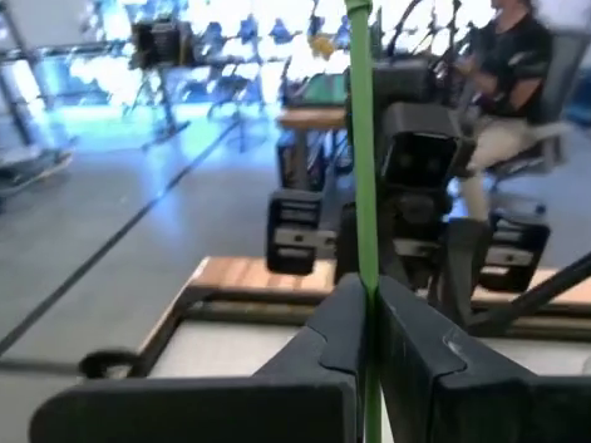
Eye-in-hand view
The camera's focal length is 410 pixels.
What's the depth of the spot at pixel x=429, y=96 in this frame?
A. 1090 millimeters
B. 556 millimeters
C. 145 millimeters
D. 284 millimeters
D. 284 millimeters
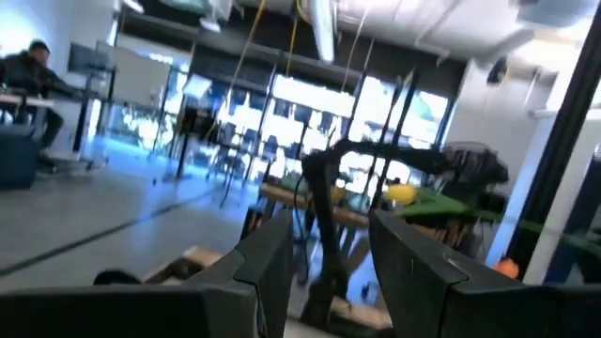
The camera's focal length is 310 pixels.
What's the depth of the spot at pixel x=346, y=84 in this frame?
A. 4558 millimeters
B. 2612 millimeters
A. 4558 millimeters
